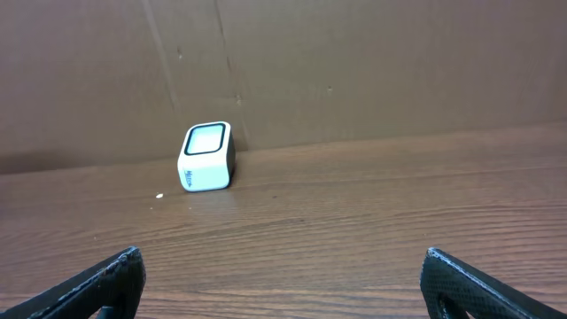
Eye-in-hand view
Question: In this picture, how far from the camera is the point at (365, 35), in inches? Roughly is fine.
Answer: About 21 in.

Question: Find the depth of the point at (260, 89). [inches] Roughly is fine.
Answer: 24 in or so.

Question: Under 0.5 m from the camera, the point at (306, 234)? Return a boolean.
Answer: True

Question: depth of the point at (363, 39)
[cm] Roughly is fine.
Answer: Looks like 54 cm.

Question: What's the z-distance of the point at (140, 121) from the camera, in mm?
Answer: Looks like 671 mm.

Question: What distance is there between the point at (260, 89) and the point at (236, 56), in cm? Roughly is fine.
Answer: My estimate is 8 cm.

